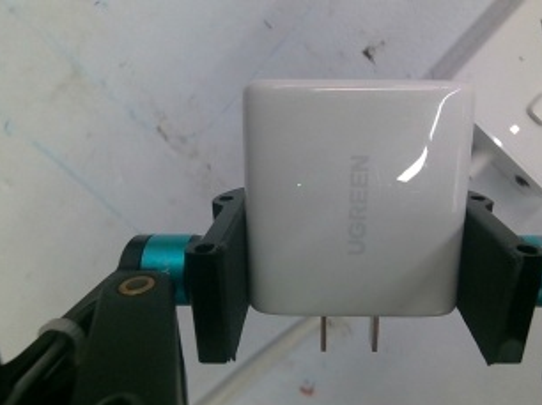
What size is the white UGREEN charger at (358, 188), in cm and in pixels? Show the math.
Physical size ≈ 5.4 cm
Opposite edges: (358, 82), (358, 315)
Size in pixels = 315 − 82 = 233 px
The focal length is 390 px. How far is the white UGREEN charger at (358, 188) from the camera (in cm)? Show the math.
Distance from the camera = focal length × physical size ÷ size in pixels = 390 × 5.4 ÷ 233 = 9.0 cm
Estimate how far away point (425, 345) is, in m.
0.236
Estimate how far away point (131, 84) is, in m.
0.218
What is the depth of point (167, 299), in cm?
6.8
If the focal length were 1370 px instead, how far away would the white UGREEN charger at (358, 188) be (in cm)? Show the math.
Distance from the camera = focal length × physical size ÷ size in pixels = 1370 × 5.4 ÷ 233 = 31.8 cm
